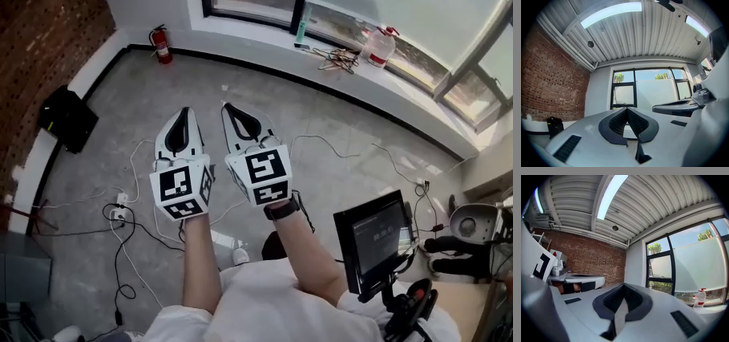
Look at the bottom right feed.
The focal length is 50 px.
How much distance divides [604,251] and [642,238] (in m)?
1.74

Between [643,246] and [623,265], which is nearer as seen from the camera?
[643,246]

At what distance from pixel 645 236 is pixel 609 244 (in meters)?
1.65

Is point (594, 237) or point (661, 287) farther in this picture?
point (594, 237)

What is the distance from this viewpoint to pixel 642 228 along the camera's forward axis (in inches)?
65.59

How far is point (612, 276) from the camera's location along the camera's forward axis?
211.9 cm

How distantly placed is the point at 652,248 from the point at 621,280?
2.01 meters

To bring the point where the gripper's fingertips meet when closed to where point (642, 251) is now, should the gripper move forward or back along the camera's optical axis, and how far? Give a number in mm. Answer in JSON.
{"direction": "forward", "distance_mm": 1682}

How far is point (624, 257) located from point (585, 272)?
6.261ft

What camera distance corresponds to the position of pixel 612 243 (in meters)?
2.22

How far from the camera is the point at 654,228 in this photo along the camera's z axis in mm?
1338

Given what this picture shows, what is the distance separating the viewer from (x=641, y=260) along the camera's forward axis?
5.698 feet

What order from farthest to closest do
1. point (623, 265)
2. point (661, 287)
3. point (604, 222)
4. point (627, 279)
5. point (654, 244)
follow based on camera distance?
point (623, 265), point (627, 279), point (654, 244), point (604, 222), point (661, 287)

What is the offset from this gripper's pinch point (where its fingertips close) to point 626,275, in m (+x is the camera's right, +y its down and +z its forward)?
(0.068, 0.753, 2.220)

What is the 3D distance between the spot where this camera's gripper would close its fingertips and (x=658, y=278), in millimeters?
1700

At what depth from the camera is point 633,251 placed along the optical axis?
2229 mm

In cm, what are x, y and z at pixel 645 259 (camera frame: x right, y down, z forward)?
(79.0, 2.4, 179.3)

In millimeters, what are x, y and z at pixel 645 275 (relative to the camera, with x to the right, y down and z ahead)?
(770, 593, 1674)

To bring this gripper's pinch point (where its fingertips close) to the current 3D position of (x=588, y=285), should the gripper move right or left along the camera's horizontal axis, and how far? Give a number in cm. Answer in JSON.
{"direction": "left", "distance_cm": 7.0}

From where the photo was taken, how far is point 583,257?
5.292 feet

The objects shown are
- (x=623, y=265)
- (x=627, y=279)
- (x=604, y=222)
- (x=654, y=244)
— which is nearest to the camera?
(x=604, y=222)

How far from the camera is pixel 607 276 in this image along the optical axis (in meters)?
2.00

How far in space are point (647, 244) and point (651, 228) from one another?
745mm

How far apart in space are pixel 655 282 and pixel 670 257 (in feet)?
3.12

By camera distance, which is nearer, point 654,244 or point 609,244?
point 654,244

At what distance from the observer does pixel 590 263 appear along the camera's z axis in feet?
5.68

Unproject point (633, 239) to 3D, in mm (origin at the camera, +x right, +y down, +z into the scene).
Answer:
(399, -946, 2230)
